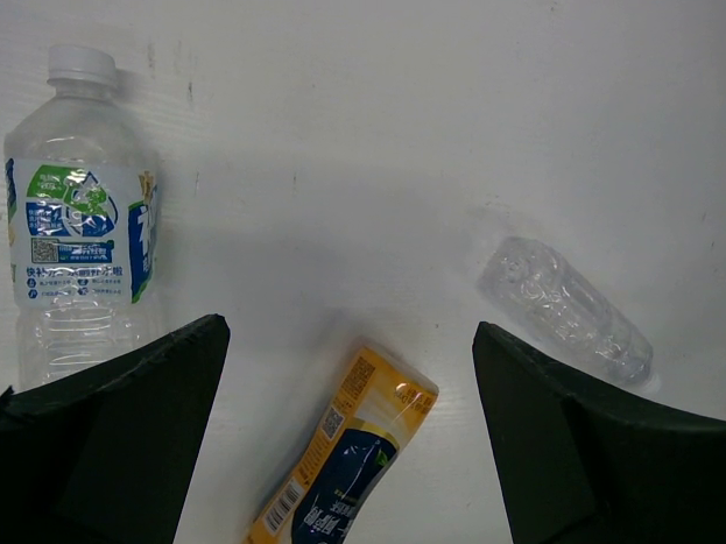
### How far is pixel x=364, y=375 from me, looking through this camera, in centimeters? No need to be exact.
It's about 31 centimeters away.

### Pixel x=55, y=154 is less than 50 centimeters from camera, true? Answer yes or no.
yes

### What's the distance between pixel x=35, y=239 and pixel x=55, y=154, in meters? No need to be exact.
About 0.04 meters, straight-line.

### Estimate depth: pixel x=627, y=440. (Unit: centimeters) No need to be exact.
It's roughly 6 centimeters from the lens.

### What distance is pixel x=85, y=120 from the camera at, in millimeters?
Around 227 millimeters.

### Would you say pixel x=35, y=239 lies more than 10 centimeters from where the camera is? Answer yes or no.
yes

